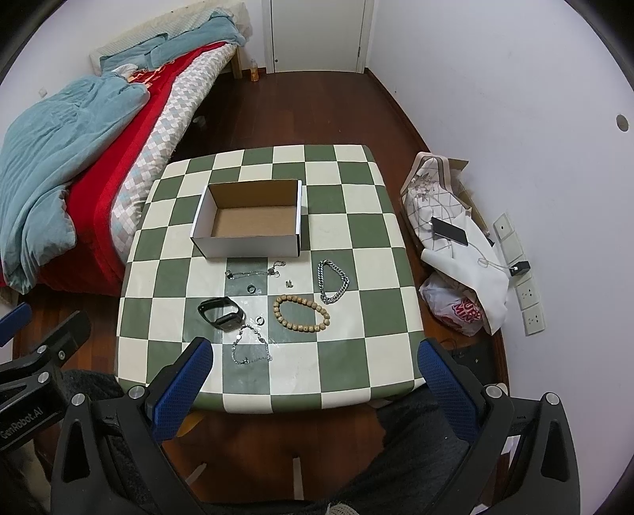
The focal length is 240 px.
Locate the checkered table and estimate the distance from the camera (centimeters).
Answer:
(349, 237), 45.2 centimeters

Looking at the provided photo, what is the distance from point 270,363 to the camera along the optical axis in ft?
1.16

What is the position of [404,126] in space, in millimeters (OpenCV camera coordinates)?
(606, -971, 1382)

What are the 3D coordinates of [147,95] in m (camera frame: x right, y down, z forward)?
(-0.705, -0.731, 0.642)

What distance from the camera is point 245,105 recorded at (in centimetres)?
144.8

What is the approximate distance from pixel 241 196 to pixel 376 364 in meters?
0.39

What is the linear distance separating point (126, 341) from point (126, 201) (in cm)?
35.7

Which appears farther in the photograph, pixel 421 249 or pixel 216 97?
pixel 216 97

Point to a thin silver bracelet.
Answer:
(250,344)

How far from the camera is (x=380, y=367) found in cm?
35.5

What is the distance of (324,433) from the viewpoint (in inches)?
26.29

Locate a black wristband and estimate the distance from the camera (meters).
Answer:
(220,312), 0.383 meters

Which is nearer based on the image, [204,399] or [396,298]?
[204,399]

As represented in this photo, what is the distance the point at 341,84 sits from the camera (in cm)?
164.9

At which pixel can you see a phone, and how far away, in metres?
(449, 231), 0.765 metres

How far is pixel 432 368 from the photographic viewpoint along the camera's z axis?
0.305 feet

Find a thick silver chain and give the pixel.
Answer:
[333, 281]

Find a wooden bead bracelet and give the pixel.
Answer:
(300,312)

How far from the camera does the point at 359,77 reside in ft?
5.82

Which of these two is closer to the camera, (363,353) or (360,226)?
(363,353)

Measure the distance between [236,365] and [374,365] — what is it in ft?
0.71

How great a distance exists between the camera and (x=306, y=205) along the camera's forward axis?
0.48m

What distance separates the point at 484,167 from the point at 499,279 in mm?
478
